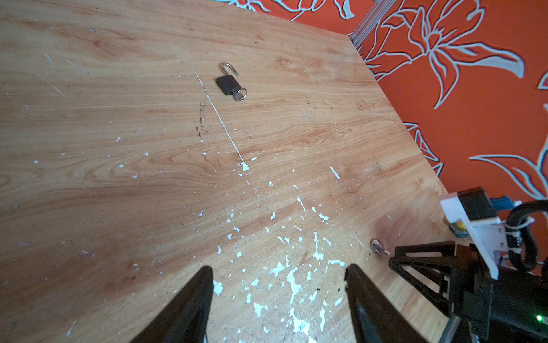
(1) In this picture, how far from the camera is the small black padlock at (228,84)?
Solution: The depth is 12.4 inches.
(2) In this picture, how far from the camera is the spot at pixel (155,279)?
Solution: The depth is 7.3 inches.
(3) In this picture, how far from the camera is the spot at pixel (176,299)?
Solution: The depth is 2.8 inches.
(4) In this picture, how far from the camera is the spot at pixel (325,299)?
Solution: The depth is 9.9 inches.
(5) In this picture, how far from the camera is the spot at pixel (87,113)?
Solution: The depth is 8.5 inches.
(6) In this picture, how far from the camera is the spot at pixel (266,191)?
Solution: The depth is 11.0 inches.
